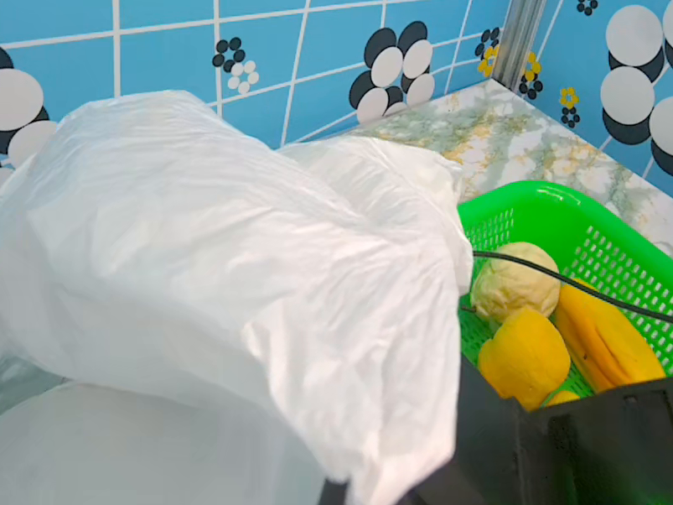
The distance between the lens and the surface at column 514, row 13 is 80.8 centimeters.
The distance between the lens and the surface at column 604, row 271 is 51.2 centimeters.
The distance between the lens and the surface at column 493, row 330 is 50.9 centimeters.
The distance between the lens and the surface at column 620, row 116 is 76.7 centimeters.
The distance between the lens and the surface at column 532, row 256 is 50.5 centimeters.
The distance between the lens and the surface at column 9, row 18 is 43.9 centimeters.
